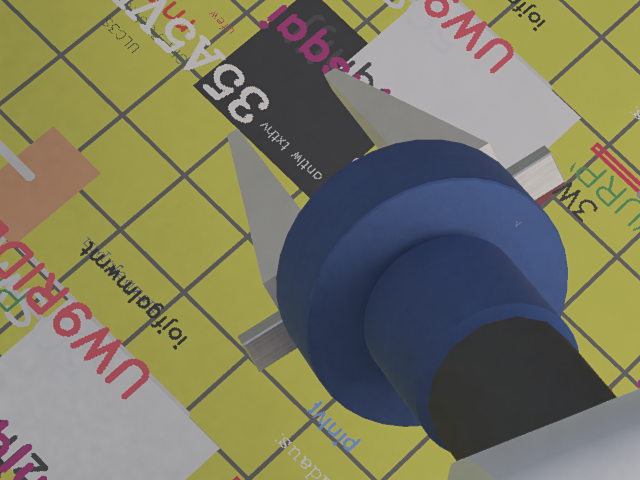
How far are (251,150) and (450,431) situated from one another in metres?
0.19

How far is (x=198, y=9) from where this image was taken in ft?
3.40

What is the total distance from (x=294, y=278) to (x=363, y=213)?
0.107ft

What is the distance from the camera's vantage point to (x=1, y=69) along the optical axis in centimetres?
100.9

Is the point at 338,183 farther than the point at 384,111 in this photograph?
No

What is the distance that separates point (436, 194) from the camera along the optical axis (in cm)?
73.2

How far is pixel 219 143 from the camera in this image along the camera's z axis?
1012mm

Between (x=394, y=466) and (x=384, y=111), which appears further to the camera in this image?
(x=394, y=466)

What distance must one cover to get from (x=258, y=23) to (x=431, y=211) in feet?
1.05

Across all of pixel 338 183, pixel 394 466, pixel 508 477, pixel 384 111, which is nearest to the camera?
pixel 508 477

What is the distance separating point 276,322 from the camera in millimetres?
769

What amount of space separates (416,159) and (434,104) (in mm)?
295

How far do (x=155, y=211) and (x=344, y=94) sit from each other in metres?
0.17

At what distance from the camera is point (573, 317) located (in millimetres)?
1007

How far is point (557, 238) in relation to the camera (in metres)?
0.75

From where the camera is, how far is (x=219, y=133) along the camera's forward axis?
101.4 centimetres

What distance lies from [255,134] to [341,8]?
0.233ft

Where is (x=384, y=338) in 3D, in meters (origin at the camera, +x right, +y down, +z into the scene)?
(0.019, 0.028, 0.726)

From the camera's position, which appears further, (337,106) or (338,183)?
(337,106)

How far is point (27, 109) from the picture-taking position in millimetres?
1003

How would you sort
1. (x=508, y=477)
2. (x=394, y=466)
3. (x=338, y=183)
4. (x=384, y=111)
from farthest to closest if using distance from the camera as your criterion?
(x=394, y=466)
(x=384, y=111)
(x=338, y=183)
(x=508, y=477)

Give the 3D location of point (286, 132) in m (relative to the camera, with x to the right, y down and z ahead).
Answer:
(-0.014, -0.044, 1.019)

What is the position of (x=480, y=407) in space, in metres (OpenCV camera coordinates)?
(0.043, 0.045, 0.678)
